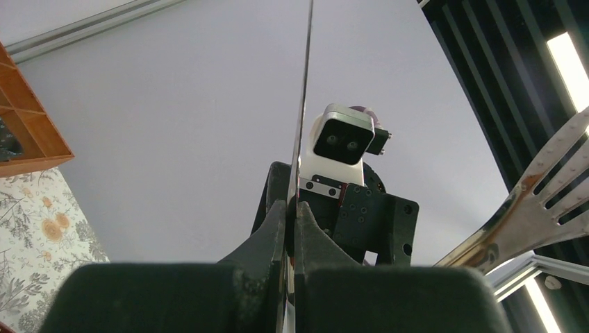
Not the pixel distance, the real one: how far is the spot at pixel (433, 134) from the spot at pixel (333, 168)?
Answer:
613mm.
Need depth of the spot at pixel (496, 180) from the camera.
Answer:
802mm.
How far does the camera sit from the spot at pixel (333, 16)?
Answer:
753mm.
When you look at this photo, can you tell me which of the two, the spot at pixel (333, 168) or the spot at pixel (433, 134), is positioned farther away from the camera that took it?
Answer:
The spot at pixel (433, 134).
Which object has the greater depth, the spot at pixel (168, 75) or the spot at pixel (549, 75)?
Answer:
The spot at pixel (549, 75).
How much distance separates the camera from the spot at pixel (135, 146)?
Answer:
669mm.
Estimate the real-world distance between the spot at pixel (135, 146) and the spot at pixel (496, 180).
Answer:
919mm.
Estimate how far the spot at pixel (549, 75) lies from the spot at pixel (333, 16) in the physical scene.
Answer:
1548mm.
